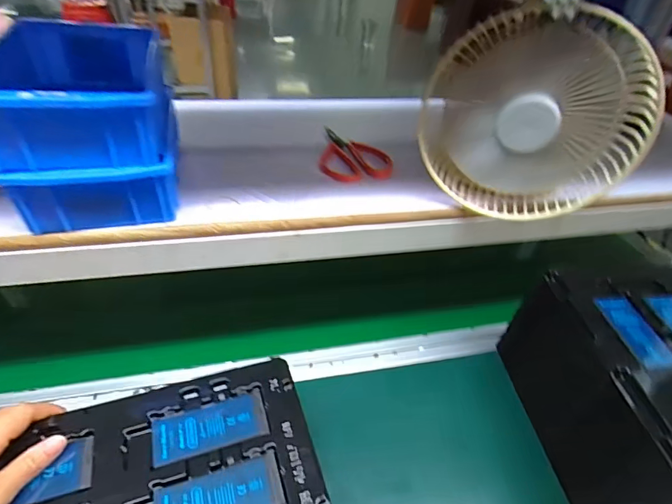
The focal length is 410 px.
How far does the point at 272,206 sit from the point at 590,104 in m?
0.326

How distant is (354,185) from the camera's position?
494 millimetres

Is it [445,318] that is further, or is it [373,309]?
[373,309]

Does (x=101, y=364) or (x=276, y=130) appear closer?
(x=276, y=130)

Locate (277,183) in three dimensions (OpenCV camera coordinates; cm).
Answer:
(-7.9, -9.3, 55.3)

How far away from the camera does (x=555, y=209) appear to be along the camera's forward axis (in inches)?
16.53

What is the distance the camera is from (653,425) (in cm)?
34.6

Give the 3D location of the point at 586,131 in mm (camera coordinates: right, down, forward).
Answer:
(246, -118, 399)

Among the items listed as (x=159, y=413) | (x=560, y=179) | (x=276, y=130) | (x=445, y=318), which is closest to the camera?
(x=159, y=413)

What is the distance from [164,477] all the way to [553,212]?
44.2cm

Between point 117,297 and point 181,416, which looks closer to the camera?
point 181,416

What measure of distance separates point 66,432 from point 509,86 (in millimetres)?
518

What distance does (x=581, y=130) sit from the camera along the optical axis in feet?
1.318

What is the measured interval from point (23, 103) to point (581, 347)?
54.3 cm

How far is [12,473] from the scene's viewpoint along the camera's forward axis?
0.318 metres

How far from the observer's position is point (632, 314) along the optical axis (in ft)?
1.428

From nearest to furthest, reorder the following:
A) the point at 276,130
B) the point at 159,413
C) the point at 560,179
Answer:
the point at 159,413 → the point at 560,179 → the point at 276,130

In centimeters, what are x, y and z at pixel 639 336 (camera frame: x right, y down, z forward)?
(31.0, 8.6, 41.2)

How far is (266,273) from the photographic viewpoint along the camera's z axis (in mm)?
1007

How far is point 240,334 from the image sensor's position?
1.006 meters

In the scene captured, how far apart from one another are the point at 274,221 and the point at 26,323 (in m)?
0.733

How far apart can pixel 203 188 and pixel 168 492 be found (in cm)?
35.5

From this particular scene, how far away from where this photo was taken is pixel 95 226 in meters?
0.365
